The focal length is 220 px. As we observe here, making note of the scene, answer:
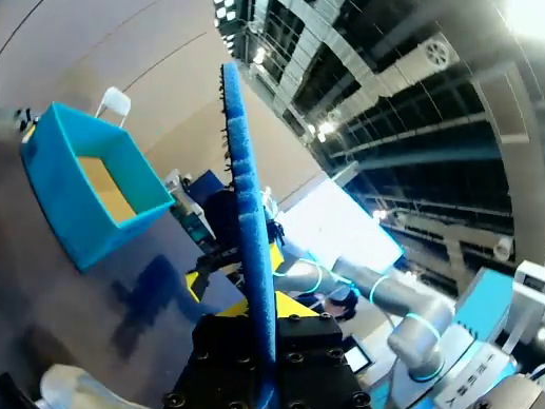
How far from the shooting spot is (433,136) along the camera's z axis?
3862 mm

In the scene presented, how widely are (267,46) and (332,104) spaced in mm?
2823

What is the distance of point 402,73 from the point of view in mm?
3230

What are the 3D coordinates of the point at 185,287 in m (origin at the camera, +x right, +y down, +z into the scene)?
(-0.271, 0.256, 0.620)

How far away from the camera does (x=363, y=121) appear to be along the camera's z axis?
5556 millimetres

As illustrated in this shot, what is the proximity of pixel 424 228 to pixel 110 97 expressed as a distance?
7106 mm

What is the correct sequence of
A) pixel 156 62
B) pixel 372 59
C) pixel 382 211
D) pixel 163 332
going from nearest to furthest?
pixel 163 332, pixel 156 62, pixel 372 59, pixel 382 211

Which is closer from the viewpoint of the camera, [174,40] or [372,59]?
[174,40]

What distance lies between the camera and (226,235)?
0.320 metres

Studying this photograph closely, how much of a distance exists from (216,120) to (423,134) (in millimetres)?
4490

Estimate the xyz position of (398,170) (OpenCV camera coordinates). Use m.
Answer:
(3.428, -0.939, 5.316)

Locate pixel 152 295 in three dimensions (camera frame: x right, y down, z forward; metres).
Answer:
(-0.289, 0.218, 0.448)

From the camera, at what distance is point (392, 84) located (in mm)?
3597

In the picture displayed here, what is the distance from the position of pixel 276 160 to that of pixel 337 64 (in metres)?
4.050

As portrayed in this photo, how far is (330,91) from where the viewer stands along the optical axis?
18.057 ft

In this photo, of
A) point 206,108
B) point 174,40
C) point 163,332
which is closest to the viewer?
point 163,332

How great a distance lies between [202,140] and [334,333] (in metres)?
2.562

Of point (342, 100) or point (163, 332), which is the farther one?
point (342, 100)

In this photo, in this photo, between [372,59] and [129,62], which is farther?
[372,59]

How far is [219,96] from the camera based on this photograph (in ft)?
8.041

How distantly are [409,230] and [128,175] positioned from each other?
730.0 centimetres

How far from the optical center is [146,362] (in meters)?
0.277

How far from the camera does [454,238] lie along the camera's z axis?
14.697 ft
